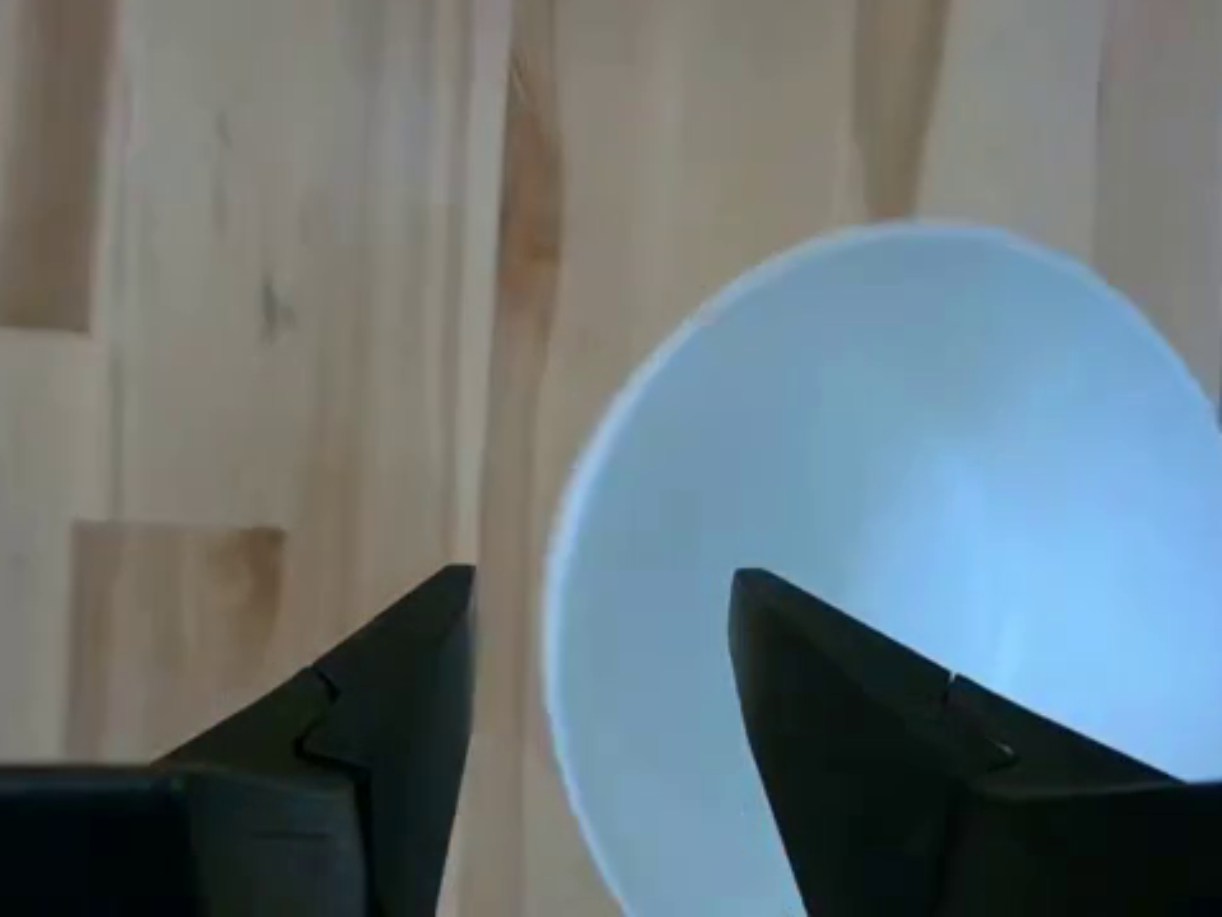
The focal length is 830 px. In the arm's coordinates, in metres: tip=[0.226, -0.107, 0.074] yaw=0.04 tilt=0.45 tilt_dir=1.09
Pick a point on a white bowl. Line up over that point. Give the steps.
White bowl: pixel (912, 431)
Going straight down, the gripper lands at: (494, 557)
Gap right in the picture ≈ 0.098 m
Gap up in the picture ≈ 0.030 m
Picture right, in the arm's axes = (cos(yaw), sin(yaw)) = (cos(0.04), sin(0.04)) = (0.999, 0.040)
Picture up, in the arm's axes = (-sin(yaw), cos(yaw)) = (-0.040, 0.999)
Move = gap right · picture right + gap up · picture up = 0.098 · (0.999, 0.040) + 0.030 · (-0.040, 0.999) = (0.097, 0.034) m
Goal = tip + move = (0.226, -0.107) + (0.097, 0.034) = (0.323, -0.073) m
Length of the move = √(0.097² + 0.034²) = 0.103 m
Already lined up (within 0.02 m)? 0.103 ≥ 0.02, so no
